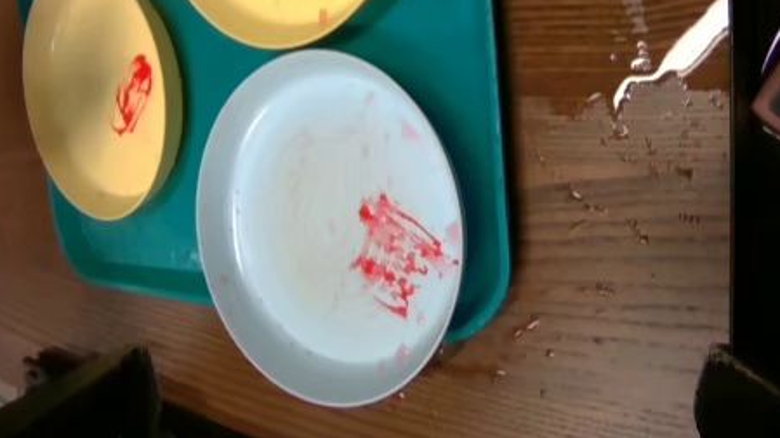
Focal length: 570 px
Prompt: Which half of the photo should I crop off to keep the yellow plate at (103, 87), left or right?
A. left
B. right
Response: B

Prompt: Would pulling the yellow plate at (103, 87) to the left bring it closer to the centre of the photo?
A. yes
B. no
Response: B

